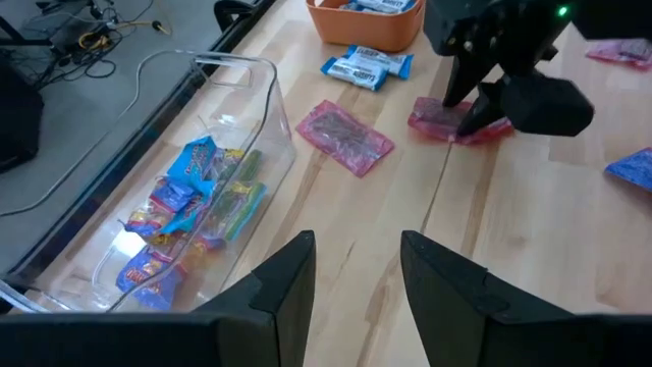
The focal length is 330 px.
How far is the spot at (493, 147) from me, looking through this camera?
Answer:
roughly 331 mm
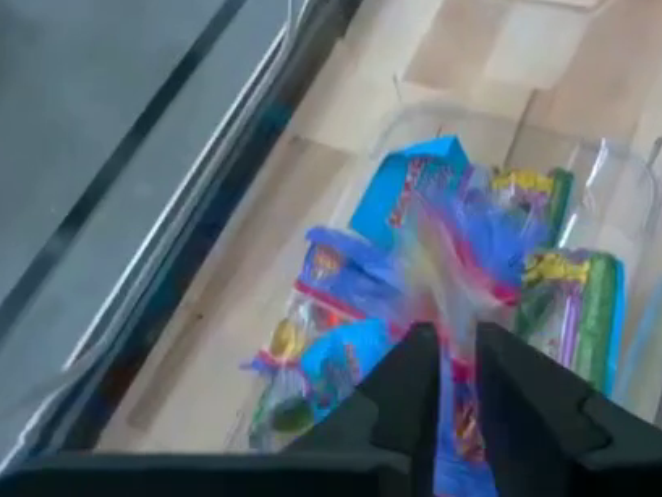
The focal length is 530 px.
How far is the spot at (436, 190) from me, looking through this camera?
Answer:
roughly 224 mm
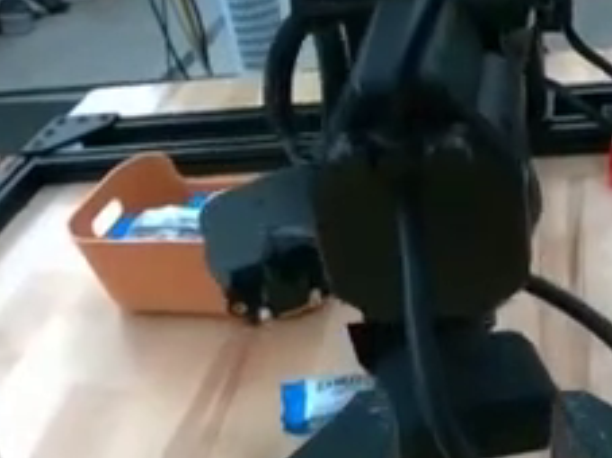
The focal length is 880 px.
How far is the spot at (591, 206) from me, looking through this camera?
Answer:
roughly 532 mm
